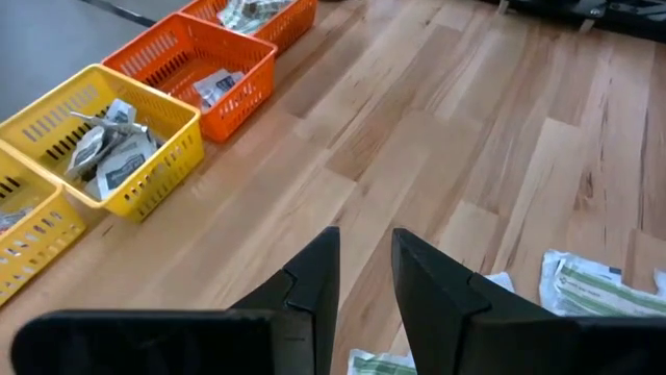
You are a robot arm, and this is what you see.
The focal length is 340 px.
Query: The surface at x=621, y=220 and the surface at x=135, y=134: distance? Report lengths in cm. Reply in plain English.
Result: Just about 43.0 centimetres.
Query: What's farther from the viewpoint: the surface at x=197, y=176 or the surface at x=579, y=240? Reply in plain English.
Result: The surface at x=197, y=176.
Query: What's the camera depth reading for the surface at x=352, y=341? Report lengths in cm. Reply in plain English.
Result: Around 23.9 centimetres.
Query: From where this photo was taken, how far away is the surface at x=621, y=220? Report lengths in cm. Reply in plain English.
Result: 28.4 centimetres, roughly.
